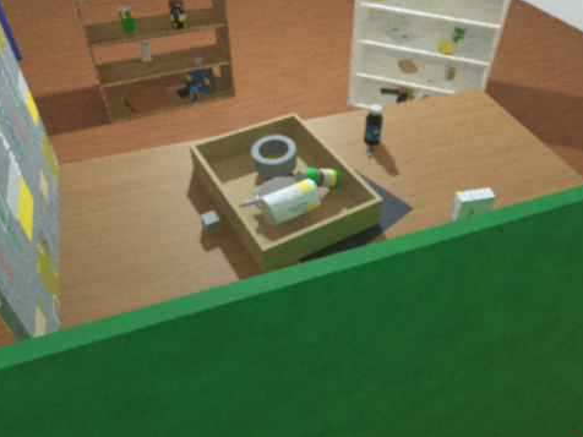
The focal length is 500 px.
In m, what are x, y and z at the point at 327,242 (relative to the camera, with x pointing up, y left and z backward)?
(-0.053, -0.082, -1.099)

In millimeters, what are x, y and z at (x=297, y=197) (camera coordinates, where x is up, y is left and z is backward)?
(46, -14, -1072)

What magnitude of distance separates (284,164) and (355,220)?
0.765 ft

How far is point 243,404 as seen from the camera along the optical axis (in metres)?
0.581

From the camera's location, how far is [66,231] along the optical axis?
1.150 meters

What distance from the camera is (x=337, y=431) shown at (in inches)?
29.19

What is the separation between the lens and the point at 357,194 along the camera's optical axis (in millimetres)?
1179

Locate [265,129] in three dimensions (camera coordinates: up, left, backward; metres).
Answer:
(0.239, 0.068, -1.320)

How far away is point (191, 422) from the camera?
56.9 centimetres

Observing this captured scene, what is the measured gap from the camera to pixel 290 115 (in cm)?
133.8

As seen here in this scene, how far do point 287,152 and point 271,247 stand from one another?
34.5 cm

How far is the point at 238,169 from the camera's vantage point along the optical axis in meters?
1.292

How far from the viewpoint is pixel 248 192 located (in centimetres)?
122.9

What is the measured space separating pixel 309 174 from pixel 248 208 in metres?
0.167

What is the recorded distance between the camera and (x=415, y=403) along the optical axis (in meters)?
0.779
